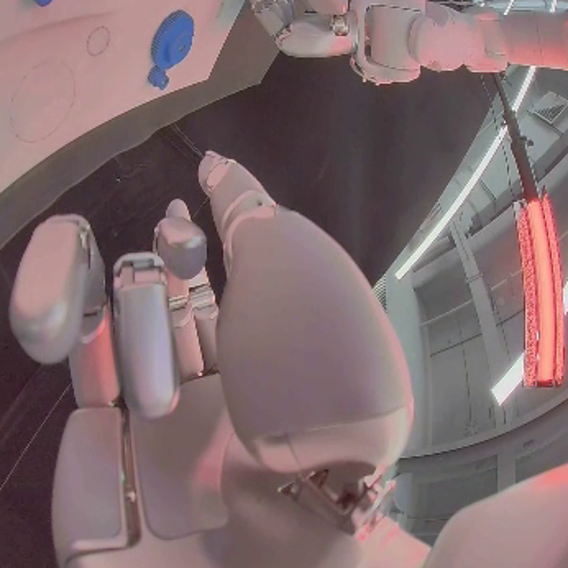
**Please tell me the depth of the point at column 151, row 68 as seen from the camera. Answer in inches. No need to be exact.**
Roughly 7 inches

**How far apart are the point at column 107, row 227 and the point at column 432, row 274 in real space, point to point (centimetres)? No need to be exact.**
Roughly 313 centimetres

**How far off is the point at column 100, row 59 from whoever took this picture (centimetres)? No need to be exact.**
Roughly 10 centimetres

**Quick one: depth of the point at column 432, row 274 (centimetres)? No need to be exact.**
Roughly 250 centimetres

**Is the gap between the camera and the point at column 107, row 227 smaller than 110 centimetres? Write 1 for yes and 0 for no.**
1

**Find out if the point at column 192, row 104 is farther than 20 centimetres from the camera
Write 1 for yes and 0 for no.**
1

